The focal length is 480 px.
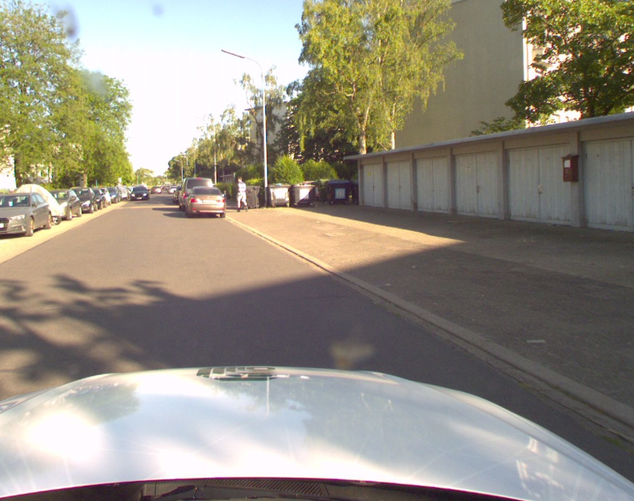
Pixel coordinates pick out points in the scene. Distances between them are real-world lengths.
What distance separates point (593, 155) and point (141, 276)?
11.9 m

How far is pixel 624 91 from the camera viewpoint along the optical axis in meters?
19.9

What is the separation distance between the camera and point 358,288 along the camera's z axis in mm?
7595

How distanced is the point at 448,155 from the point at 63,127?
33.3 m

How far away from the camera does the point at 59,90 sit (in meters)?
38.3

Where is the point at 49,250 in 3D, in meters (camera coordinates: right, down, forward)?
(-6.64, 0.05, 11.02)

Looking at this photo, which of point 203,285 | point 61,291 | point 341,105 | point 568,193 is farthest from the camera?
point 341,105

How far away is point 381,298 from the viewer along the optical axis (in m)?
7.00

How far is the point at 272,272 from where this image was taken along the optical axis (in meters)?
8.62

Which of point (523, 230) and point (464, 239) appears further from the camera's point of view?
point (523, 230)

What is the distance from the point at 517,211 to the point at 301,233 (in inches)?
275

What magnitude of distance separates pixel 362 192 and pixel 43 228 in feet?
55.5

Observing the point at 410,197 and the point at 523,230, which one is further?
the point at 410,197

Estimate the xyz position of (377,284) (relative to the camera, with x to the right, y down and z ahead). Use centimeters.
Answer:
(84, 48, 779)

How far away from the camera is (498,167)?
16.8 metres

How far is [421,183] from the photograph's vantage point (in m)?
21.8

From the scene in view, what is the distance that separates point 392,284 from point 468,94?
31096 millimetres

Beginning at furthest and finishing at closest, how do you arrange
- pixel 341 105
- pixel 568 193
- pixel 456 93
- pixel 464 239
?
pixel 456 93, pixel 341 105, pixel 568 193, pixel 464 239

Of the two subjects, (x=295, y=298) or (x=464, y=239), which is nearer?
(x=295, y=298)

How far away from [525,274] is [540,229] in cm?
703

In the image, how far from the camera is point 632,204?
511 inches

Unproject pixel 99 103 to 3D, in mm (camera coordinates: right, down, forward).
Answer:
(-35812, -23542, 72001)

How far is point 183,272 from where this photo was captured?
835 centimetres
